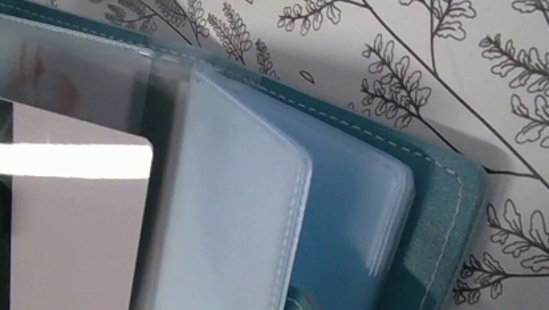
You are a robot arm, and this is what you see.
Need to know if the surface at (x=15, y=179) is further from the camera than the surface at (x=226, y=179).
yes
Depth check: is the surface at (x=378, y=261) in front of the surface at (x=171, y=178) from the camera's point of view?
yes
How far away does the surface at (x=19, y=76) sit from the point where this was shot, in cm? A rough figure will do.
16 cm
Could you work out the distance between the surface at (x=15, y=179) and the surface at (x=226, y=179), in cm? A rough figure will do.
7 cm
What's the camera's distance to the surface at (x=86, y=48), in cm? A rough figure will do.
15 cm
Could you estimate how far the surface at (x=431, y=154) is from the camera, in cm? A rough figure will do.
10 cm
Quick check: how far is the surface at (x=171, y=178) from the surface at (x=86, y=48), in cm? A rough figure will do.
4 cm
Distance between the surface at (x=19, y=76) and the surface at (x=431, y=154) please
Report lengths in cm. A rough figure will do.
12 cm
